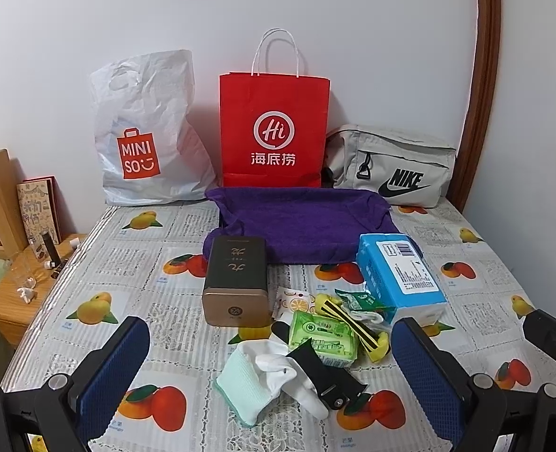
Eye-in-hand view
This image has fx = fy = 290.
[request] Next: point (88, 201) or point (464, 244), which is closer to the camera?
[reply] point (464, 244)
[request] Which of the two, point (454, 391) or point (286, 247), is further from the camera?
[reply] point (286, 247)
[request] Estimate depth: point (75, 129).
[reply] roughly 631 mm
[request] how far is point (368, 208) from point (286, 247) in real life
[reply] roughly 253 mm
[request] Need depth of point (368, 208) from the camera.
[reply] roughly 612 mm
[request] What distance is there between point (75, 129) and point (88, 201)?
[reply] roughly 229 mm
[request] Please determine how far apart point (464, 244) and point (454, 391) are.
[reply] roughly 630 mm
[request] Range to point (262, 348)?
[reply] roughly 304 mm
